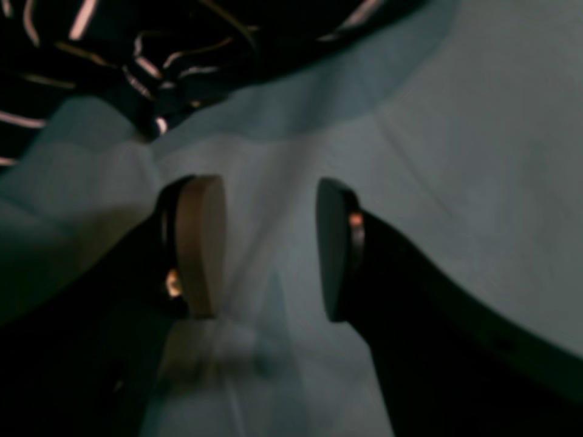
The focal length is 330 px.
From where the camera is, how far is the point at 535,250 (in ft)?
0.517

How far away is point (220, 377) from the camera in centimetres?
16.8

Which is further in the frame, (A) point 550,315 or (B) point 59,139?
(B) point 59,139

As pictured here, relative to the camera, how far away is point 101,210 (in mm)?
182

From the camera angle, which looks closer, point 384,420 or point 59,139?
point 384,420

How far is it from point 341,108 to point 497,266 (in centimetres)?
10.6

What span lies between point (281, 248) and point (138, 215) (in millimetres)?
82

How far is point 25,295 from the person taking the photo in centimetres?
18.1

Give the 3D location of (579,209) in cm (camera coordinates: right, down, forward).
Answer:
(12.9, -0.4, 15.8)

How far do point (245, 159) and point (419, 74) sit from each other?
9.8cm

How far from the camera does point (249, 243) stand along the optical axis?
0.566ft

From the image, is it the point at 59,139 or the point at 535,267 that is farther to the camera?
the point at 59,139

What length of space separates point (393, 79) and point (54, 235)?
8.09 inches

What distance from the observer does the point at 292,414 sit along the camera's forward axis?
162 mm

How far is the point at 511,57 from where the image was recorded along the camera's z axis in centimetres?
16.9

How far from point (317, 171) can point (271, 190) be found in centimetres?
2.6

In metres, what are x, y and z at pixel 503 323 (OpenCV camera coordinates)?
(0.035, 0.018, 0.058)

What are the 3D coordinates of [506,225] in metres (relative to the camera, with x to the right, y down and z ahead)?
(0.099, 0.003, 0.160)

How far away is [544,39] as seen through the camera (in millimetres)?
168

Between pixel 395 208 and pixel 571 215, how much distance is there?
0.249ft

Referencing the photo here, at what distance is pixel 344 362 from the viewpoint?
0.527 feet
